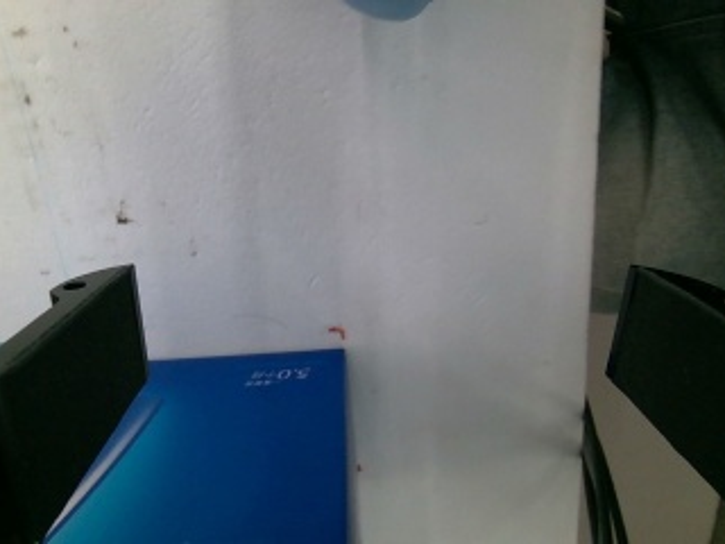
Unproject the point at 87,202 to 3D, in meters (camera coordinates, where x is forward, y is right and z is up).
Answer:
(0.256, -0.149, 0.037)

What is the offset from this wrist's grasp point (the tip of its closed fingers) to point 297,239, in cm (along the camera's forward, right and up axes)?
(15.3, -3.8, 2.5)

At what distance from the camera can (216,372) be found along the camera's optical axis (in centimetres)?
26.4

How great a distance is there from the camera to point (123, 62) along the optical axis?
0.24 m

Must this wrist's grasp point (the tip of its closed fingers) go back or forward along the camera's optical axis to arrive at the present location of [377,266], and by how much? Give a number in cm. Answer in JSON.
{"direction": "forward", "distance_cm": 15.9}

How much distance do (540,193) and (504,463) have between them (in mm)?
168

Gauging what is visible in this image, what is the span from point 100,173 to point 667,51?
0.38 m

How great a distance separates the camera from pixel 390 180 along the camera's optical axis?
0.855 ft

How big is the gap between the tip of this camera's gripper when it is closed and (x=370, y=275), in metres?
0.16

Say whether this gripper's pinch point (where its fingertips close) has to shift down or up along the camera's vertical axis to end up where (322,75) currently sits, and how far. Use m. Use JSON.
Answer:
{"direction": "up", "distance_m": 0.105}

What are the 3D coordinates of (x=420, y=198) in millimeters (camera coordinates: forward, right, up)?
(264, 30, 39)

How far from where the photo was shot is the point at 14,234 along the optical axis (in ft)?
0.85

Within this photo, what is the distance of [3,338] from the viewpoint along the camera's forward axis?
275mm

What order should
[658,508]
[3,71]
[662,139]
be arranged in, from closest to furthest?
1. [3,71]
2. [662,139]
3. [658,508]

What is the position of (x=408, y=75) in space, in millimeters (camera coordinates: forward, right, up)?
(247, 23, 98)

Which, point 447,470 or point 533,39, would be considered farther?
point 447,470

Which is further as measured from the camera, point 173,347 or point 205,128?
point 173,347

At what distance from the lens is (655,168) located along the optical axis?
35.3 cm

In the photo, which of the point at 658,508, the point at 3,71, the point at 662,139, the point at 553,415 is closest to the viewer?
the point at 3,71

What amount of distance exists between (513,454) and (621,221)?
18.2cm

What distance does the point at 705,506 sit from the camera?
1.19 metres

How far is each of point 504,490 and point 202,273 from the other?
0.761 ft

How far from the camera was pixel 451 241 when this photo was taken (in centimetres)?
27.1

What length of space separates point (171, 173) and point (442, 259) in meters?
0.15

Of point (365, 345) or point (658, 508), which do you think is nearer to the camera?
point (365, 345)

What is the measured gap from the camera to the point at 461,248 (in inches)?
10.74

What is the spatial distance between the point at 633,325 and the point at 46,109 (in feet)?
0.91
